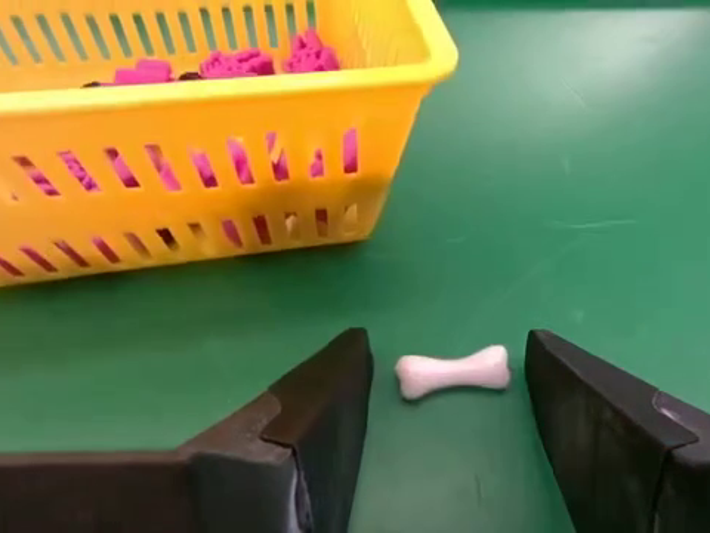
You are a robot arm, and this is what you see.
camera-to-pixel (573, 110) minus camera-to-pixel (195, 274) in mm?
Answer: 41 millimeters
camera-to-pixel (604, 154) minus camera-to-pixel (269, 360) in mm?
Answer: 41 millimeters
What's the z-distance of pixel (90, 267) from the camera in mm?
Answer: 121 millimeters
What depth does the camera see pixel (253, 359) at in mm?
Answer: 118 millimeters
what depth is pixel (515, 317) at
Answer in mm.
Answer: 124 millimeters
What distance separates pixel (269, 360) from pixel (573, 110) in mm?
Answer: 142 millimeters
